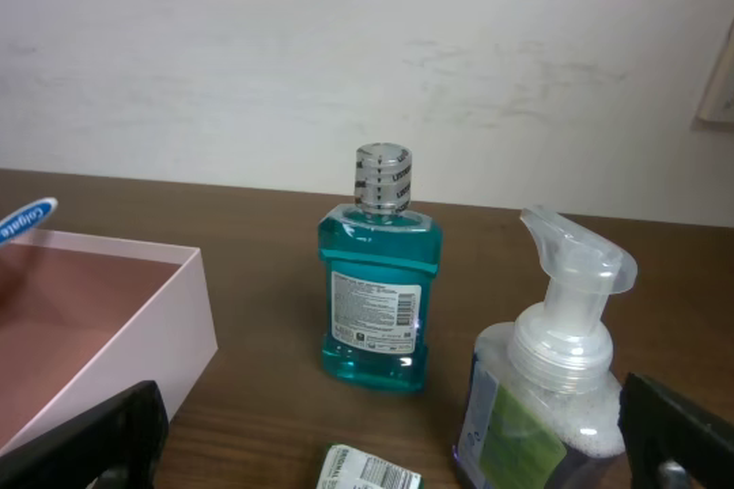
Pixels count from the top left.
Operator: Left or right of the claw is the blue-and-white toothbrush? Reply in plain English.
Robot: Easy: left.
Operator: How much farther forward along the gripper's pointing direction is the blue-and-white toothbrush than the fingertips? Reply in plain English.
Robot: The blue-and-white toothbrush is 19.2 cm ahead.
